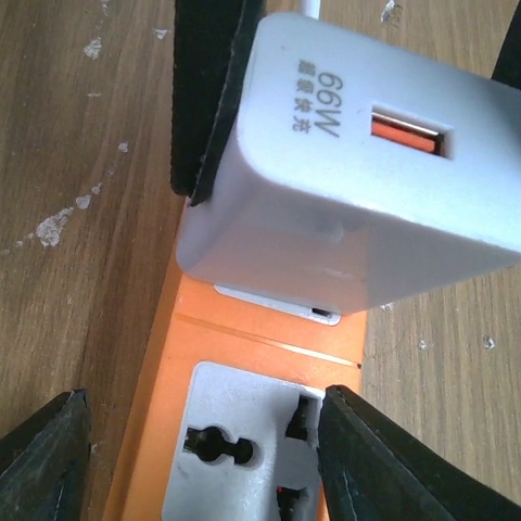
Input: Pushing the plug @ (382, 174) leftward: does that bring it nearer the image centre?
Output: yes
Input: If rows were numbered upward starting from the bottom edge, which of the plug or the orange power strip would be in a lower-numbered row?
Output: the orange power strip
Input: Which direction should the orange power strip be nudged, right or left, to bring it sideways toward the plug in the picture?
Output: right
